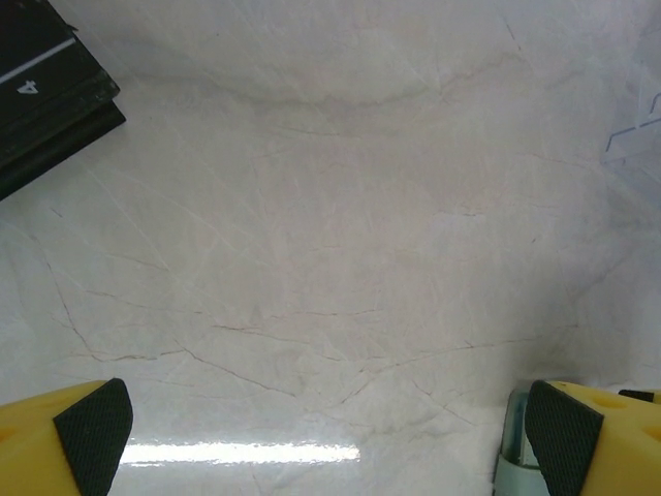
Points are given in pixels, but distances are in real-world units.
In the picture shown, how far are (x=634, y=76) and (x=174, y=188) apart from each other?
0.333m

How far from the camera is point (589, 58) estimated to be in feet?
0.903

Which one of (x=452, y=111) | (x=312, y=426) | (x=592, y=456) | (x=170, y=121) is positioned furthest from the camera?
(x=452, y=111)

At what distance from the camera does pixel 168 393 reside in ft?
0.585

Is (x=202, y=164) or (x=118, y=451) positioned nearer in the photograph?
(x=118, y=451)

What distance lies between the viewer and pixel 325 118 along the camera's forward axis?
20.1cm

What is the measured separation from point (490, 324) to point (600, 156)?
15.0cm

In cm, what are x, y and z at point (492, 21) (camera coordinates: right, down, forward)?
(10.0, -13.6, 24.0)

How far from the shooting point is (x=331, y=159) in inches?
8.01

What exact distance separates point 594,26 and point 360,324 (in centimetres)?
26.2

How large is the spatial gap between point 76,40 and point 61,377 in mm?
126

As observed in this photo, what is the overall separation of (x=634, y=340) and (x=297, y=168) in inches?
11.85

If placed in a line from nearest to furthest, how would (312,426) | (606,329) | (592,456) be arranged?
(592,456)
(312,426)
(606,329)

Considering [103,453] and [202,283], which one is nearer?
[103,453]

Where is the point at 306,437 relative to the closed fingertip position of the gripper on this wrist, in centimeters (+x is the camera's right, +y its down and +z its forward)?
(-1.0, 6.1, 11.3)

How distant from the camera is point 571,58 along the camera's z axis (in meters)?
0.268

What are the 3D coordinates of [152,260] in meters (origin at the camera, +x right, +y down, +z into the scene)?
(-0.074, 0.005, 0.173)

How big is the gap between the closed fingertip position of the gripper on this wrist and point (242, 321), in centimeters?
10.5

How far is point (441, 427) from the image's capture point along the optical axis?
0.790ft

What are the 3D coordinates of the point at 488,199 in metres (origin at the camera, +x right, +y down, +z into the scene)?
(0.099, -0.030, 0.246)

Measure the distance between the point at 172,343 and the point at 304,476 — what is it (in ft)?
0.322

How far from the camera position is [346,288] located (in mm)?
211

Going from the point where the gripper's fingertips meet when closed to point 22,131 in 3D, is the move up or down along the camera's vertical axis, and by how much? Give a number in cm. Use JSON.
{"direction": "up", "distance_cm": 7.1}

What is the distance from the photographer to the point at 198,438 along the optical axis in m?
0.185

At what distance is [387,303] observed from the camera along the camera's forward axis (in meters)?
0.221

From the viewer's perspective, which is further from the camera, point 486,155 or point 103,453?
point 486,155

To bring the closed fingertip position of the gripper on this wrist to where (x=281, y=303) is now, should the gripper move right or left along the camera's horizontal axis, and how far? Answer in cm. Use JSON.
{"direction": "left", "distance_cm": 2.2}
